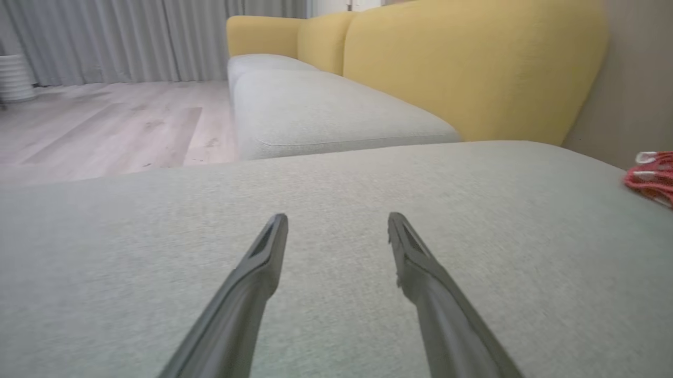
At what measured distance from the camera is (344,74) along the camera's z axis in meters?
1.474

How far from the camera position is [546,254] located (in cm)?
20.4

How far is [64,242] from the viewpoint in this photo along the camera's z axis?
0.622 feet

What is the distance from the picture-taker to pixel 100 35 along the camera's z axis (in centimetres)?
251.8

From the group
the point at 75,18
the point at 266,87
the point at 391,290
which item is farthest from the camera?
the point at 75,18

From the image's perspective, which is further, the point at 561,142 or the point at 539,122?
the point at 561,142

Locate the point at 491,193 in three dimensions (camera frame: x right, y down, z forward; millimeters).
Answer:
(169, -7, 279)

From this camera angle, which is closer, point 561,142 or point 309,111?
point 309,111

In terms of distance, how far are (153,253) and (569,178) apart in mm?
483

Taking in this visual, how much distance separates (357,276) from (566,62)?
74.3cm

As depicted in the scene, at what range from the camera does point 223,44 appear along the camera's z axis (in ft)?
9.611

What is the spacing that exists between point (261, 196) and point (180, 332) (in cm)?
14.1

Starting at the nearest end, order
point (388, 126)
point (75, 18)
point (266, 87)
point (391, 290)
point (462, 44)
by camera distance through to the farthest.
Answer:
1. point (391, 290)
2. point (388, 126)
3. point (462, 44)
4. point (266, 87)
5. point (75, 18)

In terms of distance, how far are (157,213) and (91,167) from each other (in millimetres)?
1254

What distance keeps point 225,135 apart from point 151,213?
4.528 ft

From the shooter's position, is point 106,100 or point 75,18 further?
point 75,18

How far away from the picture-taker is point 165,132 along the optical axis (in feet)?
4.837

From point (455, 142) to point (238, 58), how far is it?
6.540 ft

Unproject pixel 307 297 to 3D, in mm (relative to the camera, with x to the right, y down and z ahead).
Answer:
(-18, 60, 160)

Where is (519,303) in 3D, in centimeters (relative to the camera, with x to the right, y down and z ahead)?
(12.0, 6.8, 16.5)

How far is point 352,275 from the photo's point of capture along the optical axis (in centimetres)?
17.5

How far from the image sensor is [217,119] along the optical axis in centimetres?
171.6

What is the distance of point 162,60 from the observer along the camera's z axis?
2.805 m
